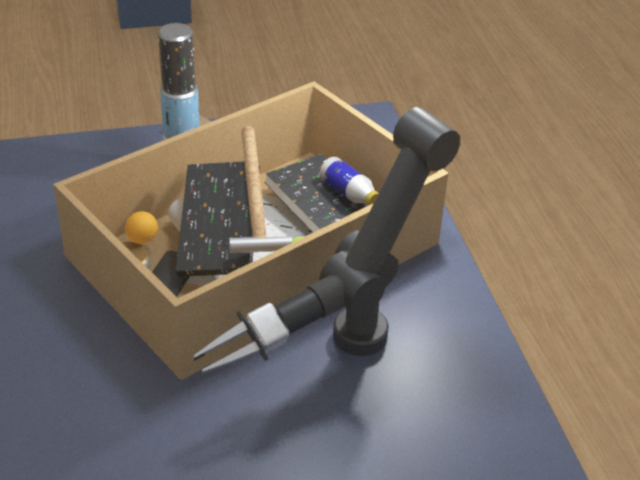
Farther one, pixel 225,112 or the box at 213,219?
pixel 225,112
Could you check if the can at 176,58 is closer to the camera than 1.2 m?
no
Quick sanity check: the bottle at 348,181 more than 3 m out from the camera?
no
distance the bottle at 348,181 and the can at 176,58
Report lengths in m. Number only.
0.40
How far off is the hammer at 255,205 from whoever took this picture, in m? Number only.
1.91
